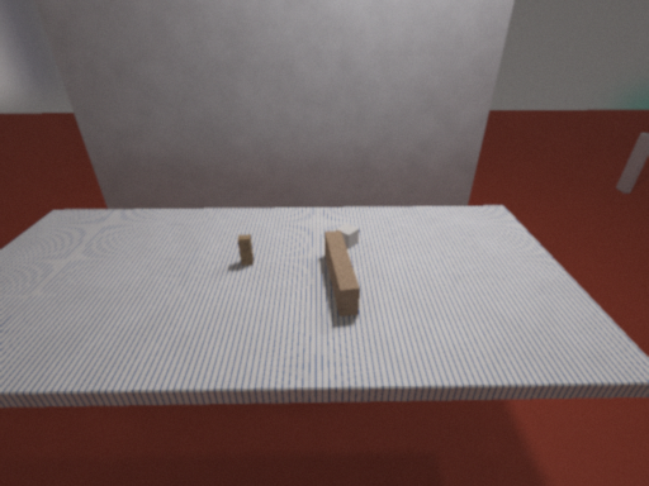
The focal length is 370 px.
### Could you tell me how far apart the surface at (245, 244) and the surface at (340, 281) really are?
Roughly 20.3 centimeters

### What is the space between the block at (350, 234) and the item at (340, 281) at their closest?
Roughly 2.3 centimeters

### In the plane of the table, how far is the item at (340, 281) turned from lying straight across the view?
Roughly 83°

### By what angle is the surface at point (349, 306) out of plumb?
Roughly 0°

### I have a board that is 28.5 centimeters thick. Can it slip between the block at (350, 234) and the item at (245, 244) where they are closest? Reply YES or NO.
NO

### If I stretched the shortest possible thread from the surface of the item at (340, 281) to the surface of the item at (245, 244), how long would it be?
Roughly 13.5 centimeters

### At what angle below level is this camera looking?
Roughly 32°

